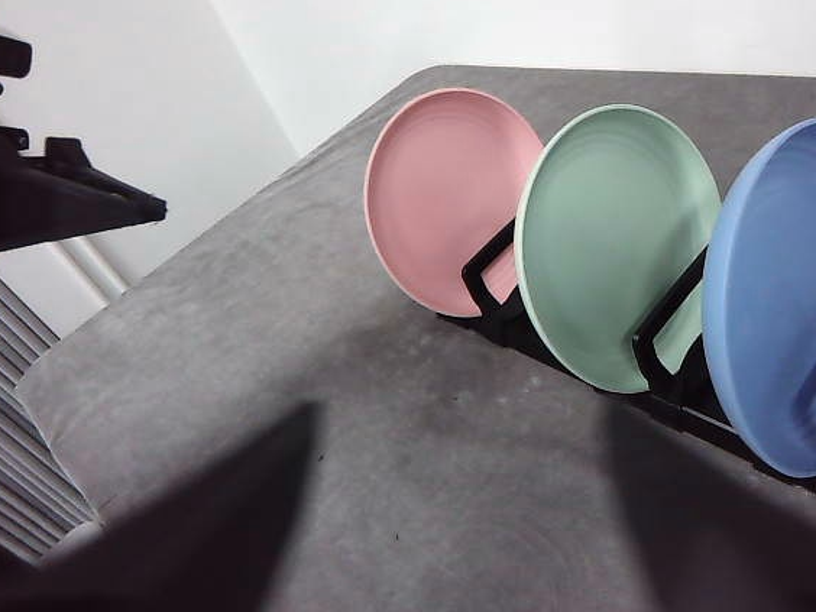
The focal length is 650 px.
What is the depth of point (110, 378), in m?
0.739
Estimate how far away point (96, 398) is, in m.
0.718
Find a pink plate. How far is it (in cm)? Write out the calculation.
Position in the image: (446, 194)
Opposite edges: (404, 291), (478, 92)
Span in the image = √((478 − 404)² + (291 − 92)²) = 212 px
Real span ≈ 19.2 cm
Distance from the camera = focal length × real span / span in the image = 650 × 19.2 / 212 = 58.9 cm
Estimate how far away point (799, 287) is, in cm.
39.6
